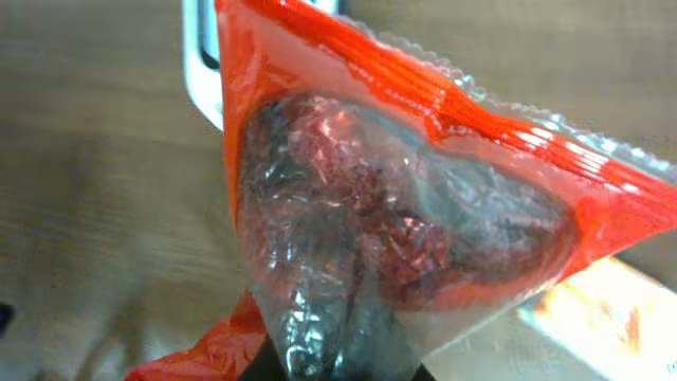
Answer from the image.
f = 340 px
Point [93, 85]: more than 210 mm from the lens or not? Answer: Yes
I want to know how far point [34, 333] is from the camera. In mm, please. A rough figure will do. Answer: 273 mm
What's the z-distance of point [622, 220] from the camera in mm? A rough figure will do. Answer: 210 mm
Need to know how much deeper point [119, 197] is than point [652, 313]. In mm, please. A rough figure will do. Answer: 90 mm
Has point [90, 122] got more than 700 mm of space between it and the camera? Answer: No
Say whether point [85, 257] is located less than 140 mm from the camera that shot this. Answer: No
